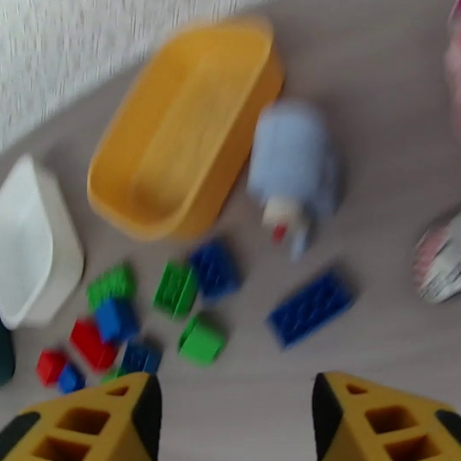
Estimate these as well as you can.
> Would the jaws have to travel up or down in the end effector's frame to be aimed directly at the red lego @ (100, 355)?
down
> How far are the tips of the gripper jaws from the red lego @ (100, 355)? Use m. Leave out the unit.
0.323
